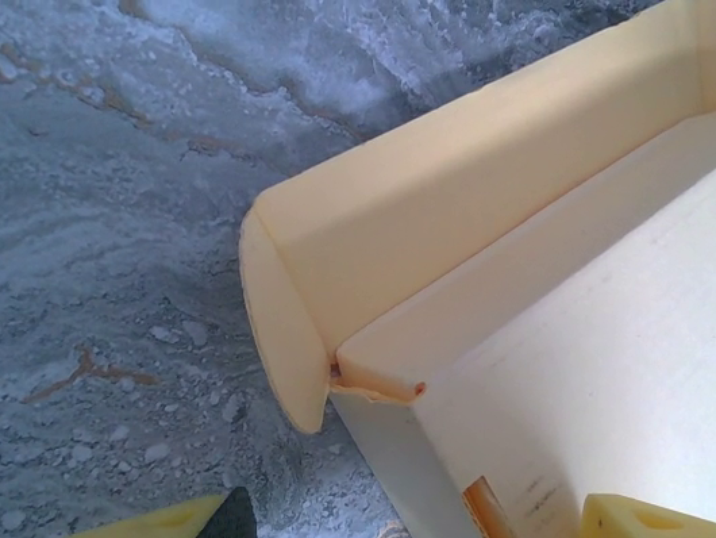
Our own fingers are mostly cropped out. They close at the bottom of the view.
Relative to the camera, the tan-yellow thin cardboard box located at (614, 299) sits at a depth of 0.094 m.
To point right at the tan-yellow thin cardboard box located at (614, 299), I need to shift 0.036 m right and 0.035 m up.
